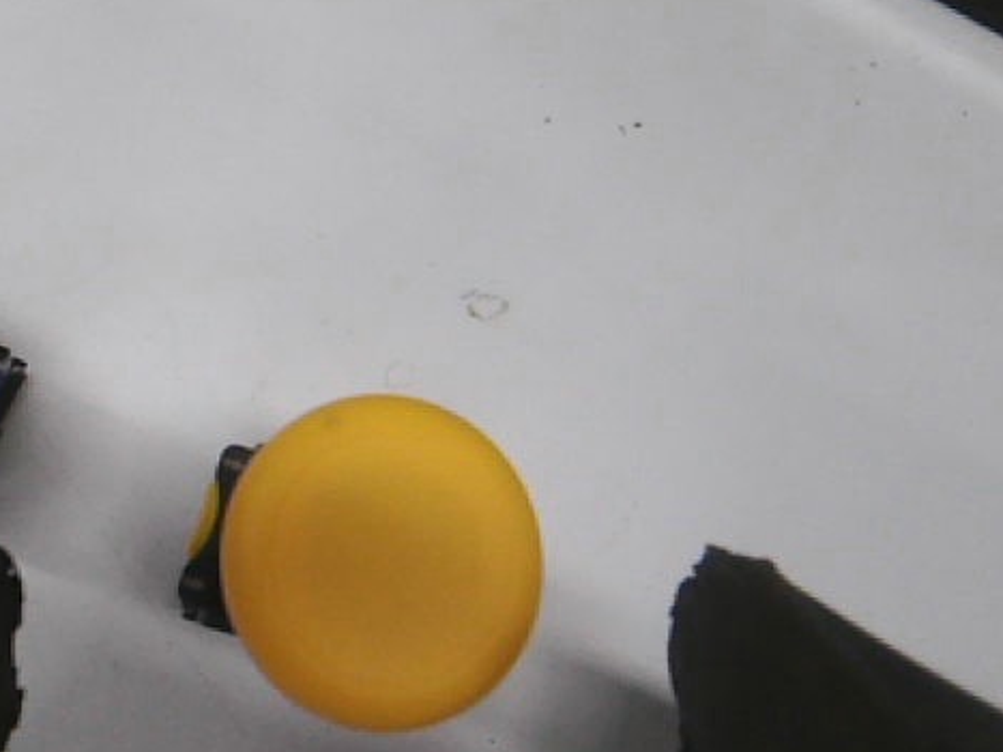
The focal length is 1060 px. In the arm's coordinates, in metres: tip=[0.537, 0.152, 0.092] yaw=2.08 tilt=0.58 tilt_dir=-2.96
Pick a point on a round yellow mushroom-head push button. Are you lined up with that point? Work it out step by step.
Round yellow mushroom-head push button: at (381, 564)
Going straight down, the gripper lands at: (344, 686)
Error right in the image ≈ 0.004 m
Error up in the image ≈ 0.014 m
Image right, in the arm's axes = (cos(yaw), sin(yaw)) = (cos(2.08), sin(2.08)) = (-0.487, 0.873)
Image up, in the arm's axes = (-sin(yaw), cos(yaw)) = (-0.873, -0.487)
Move = error right · image right + error up · image up = 0.004 · (-0.487, 0.873) + 0.014 · (-0.873, -0.487) = (-0.014, -0.003) m
New position = tip + move = (0.537, 0.152) + (-0.014, -0.003) = (0.523, 0.149) m
Distance to move = √((-0.014)² + (-0.003)²) = 0.014 m
Lined up (within 0.02 m)? 0.014 < 0.02, so yes
